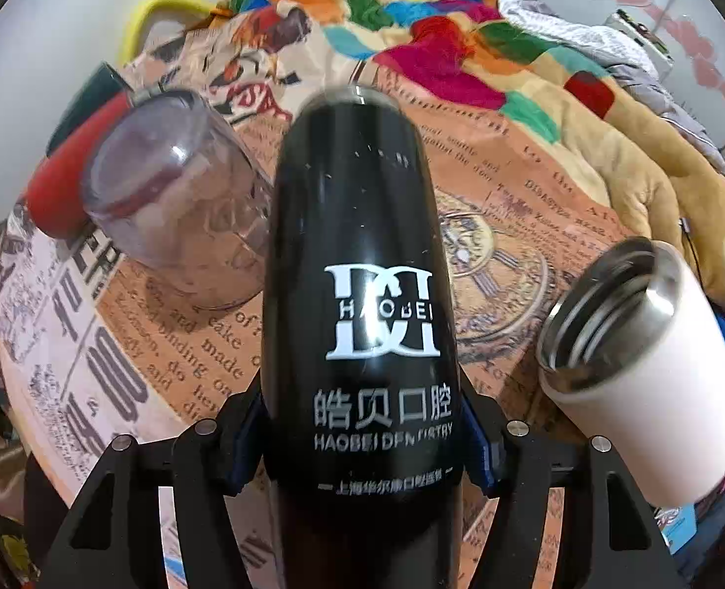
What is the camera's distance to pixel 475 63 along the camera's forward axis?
33.7 centimetres

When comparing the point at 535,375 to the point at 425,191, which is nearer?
the point at 425,191

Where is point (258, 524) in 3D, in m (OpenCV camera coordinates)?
(-0.055, 0.122, 0.121)

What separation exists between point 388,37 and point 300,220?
496mm

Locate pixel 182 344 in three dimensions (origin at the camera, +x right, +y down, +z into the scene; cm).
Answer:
(-10.1, 2.8, 14.8)

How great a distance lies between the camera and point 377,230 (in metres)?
0.087

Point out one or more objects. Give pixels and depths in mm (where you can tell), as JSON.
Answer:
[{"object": "newspaper-print cloth", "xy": [121, 361], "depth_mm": 145}, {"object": "black cup", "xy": [362, 281], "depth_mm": 80}, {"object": "tilted white tumbler", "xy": [638, 374]}]

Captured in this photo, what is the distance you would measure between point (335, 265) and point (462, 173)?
226mm

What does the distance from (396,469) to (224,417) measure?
52mm

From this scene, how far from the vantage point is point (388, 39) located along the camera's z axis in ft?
1.205

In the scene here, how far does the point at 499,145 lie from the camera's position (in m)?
0.262

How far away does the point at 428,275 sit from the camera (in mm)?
90

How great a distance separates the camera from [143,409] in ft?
0.456

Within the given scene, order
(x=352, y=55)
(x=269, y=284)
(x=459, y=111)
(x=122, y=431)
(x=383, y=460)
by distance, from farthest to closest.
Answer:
(x=352, y=55) > (x=459, y=111) > (x=122, y=431) > (x=269, y=284) > (x=383, y=460)

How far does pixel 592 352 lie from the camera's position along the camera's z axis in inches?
3.43

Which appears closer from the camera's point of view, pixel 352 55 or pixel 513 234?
pixel 513 234

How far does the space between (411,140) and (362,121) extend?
23 millimetres

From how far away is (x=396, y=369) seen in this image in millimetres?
74
